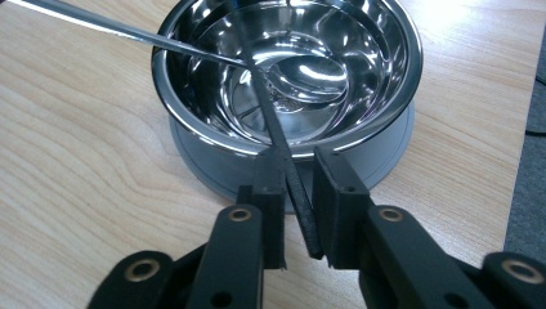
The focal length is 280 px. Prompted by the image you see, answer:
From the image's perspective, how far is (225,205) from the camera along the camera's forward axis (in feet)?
0.518

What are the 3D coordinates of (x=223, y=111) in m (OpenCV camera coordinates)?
(-0.030, -0.026, 0.172)

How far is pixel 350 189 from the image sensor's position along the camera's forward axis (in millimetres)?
75

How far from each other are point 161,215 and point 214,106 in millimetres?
70

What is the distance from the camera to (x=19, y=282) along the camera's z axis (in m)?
0.144

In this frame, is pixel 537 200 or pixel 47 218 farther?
pixel 537 200

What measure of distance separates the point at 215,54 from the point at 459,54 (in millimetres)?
171

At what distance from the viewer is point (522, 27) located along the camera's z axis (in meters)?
0.207

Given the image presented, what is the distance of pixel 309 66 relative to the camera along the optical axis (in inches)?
6.92

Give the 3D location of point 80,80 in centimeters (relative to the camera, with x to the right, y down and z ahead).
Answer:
(-14.1, -5.4, 20.4)

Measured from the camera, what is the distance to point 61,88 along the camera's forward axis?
202 mm

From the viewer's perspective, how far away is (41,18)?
238 mm

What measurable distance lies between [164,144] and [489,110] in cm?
20.8

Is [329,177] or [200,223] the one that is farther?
[200,223]

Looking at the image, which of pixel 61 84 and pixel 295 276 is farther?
pixel 61 84

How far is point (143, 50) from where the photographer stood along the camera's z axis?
214 mm

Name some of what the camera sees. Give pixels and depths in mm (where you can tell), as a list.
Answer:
- black stick (283, 138)
- steel bowl (386, 90)
- thin metal rod (121, 30): 131 mm

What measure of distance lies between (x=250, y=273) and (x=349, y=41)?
0.534 feet
